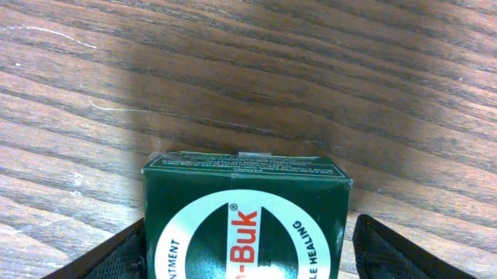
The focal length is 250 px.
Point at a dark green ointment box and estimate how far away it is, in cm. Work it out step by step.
Pixel: (245, 210)
Edge pixels: (145, 215), (345, 215)
Size in pixels = 345 - 145 = 200 px
Real size ≈ 5.9 cm
Distance = focal length · real size / size in pixels = 250 · 5.9 / 200 = 7.4 cm
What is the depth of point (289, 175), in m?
0.074
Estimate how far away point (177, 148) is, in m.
0.097
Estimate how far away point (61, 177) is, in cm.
9.9
